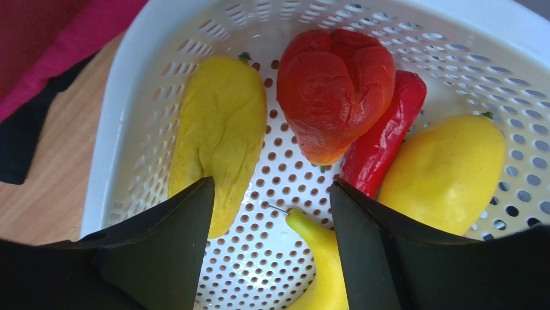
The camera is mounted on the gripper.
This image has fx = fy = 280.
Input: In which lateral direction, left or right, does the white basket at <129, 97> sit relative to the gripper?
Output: Left
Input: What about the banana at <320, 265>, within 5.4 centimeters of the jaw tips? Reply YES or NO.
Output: NO
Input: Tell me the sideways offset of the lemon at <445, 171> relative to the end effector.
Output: Right by 10.1 centimeters
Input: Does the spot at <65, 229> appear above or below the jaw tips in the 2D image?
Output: Below
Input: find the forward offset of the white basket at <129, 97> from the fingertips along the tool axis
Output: Approximately 1.1 centimeters
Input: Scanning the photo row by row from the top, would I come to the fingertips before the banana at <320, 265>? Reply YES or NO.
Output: YES
